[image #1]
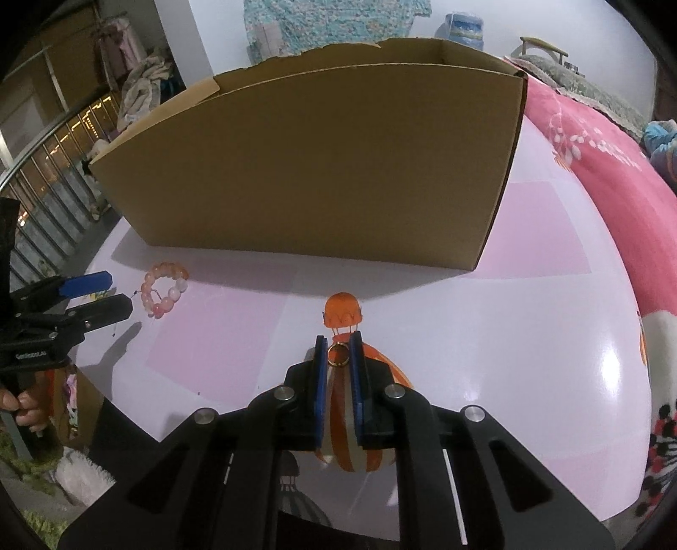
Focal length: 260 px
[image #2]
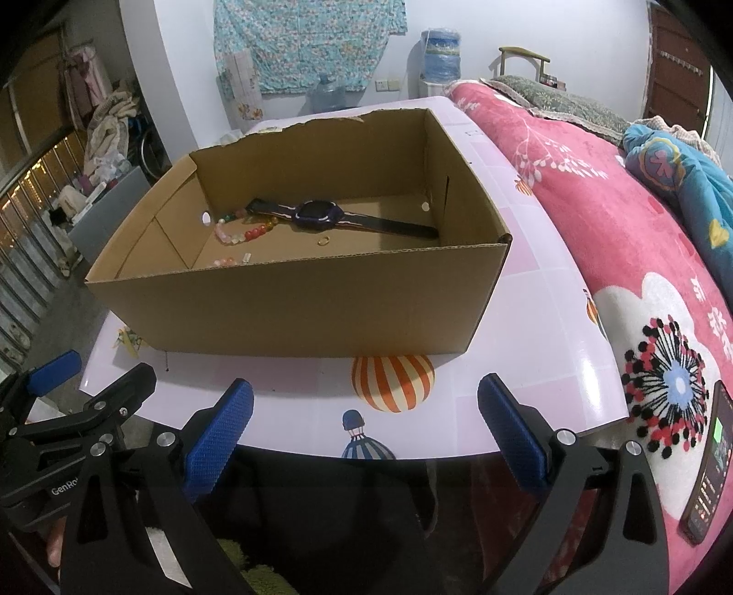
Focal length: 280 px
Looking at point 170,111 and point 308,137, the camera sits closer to point 308,137.
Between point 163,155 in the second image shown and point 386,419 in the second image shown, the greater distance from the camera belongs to point 163,155 in the second image shown.
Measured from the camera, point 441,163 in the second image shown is 8.7 inches away.
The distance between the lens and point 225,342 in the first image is 5.7 inches.
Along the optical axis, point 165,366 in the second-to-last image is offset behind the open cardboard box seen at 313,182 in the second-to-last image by 1.0 inches.
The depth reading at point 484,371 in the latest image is 7.6 inches.
